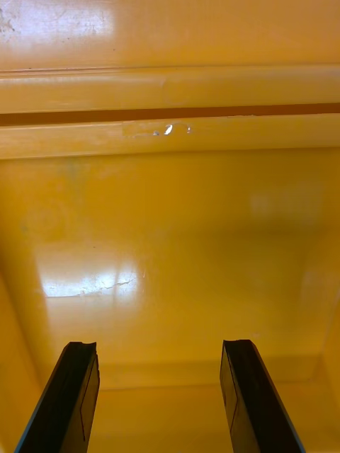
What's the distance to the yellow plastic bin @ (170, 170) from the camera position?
It's roughly 20 cm from the lens.

